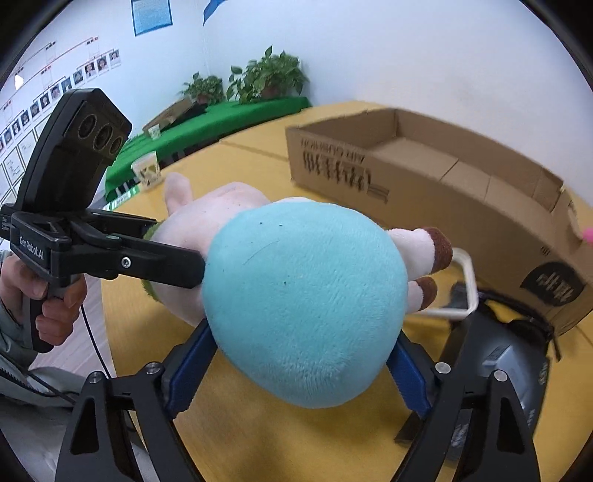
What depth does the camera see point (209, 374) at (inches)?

Approximately 6.6 in

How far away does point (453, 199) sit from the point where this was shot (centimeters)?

Approximately 17.7 cm

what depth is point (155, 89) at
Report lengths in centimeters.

Approximately 145.1 cm

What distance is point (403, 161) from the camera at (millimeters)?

Approximately 360 mm

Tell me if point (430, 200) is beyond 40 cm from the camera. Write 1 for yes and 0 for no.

0

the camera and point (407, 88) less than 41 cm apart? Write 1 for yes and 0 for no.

0

